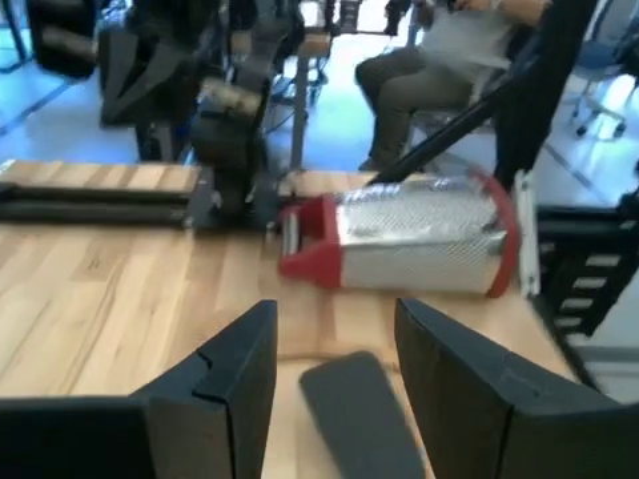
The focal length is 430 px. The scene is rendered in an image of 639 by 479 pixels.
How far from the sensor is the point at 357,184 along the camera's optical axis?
0.718 metres

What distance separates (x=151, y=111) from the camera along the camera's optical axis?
11.78 inches

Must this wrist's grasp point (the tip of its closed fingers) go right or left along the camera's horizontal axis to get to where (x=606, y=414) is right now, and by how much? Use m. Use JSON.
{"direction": "right", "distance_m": 0.024}

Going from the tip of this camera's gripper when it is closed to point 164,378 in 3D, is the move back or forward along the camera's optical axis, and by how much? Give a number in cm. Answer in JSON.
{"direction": "back", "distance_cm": 4.5}

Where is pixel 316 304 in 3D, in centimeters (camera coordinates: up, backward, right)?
(-7.3, -48.6, -0.4)

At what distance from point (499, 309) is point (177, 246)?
40.0 centimetres

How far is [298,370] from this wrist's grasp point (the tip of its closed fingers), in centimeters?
32.1

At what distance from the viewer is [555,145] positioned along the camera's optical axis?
3150mm

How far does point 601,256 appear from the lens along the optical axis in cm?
63.1

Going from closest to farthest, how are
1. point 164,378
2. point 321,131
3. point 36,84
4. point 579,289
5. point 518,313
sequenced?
point 164,378 → point 518,313 → point 579,289 → point 321,131 → point 36,84

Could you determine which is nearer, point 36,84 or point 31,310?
point 31,310

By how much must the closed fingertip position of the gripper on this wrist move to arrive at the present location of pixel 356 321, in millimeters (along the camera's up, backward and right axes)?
(-68, -358, 34)

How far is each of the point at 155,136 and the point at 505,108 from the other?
2115 mm

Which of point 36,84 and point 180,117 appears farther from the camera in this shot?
point 36,84

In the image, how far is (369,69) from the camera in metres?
2.138

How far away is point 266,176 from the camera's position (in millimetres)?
588

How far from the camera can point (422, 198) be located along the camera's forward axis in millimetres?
497

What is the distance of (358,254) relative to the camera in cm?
46.2

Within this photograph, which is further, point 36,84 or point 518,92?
point 36,84

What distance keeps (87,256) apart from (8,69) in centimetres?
415.8

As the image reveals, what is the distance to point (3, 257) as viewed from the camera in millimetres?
509

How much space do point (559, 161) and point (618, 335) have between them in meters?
1.620

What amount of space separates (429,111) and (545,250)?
1.574m

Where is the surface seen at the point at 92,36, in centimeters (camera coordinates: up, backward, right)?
(15.2, -31.5, -17.0)

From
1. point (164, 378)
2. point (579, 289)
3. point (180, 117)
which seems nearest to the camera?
point (164, 378)

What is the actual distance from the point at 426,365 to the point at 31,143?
10.379ft

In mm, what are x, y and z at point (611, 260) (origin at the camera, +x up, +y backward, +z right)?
(-30, -634, 421)
